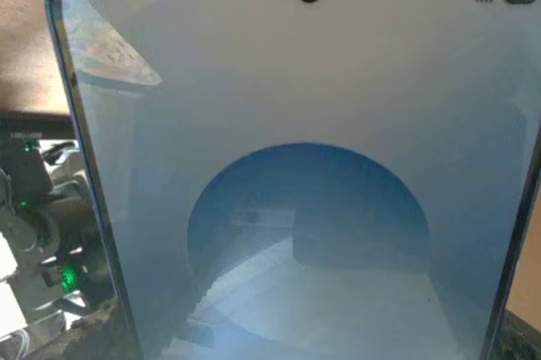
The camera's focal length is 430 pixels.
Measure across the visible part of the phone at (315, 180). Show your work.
Real size ≈ 7.8 cm
Edge pixels: (89, 178), (537, 183)
Size in pixels = √((537 − 89)² + (183 − 178)²) = 448 px
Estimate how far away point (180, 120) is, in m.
0.071
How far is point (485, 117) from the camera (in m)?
0.069
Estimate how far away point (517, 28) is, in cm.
6.3
